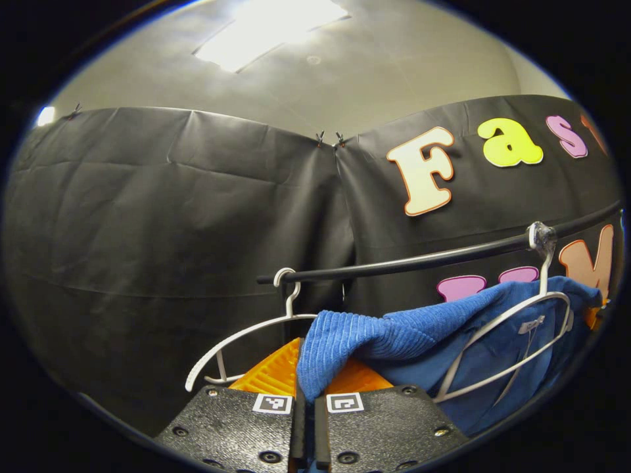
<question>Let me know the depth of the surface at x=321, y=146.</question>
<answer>about 0.942 metres</answer>
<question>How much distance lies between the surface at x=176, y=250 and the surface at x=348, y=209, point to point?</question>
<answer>about 0.657 metres</answer>
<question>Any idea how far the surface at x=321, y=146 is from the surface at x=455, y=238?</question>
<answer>about 0.758 metres</answer>
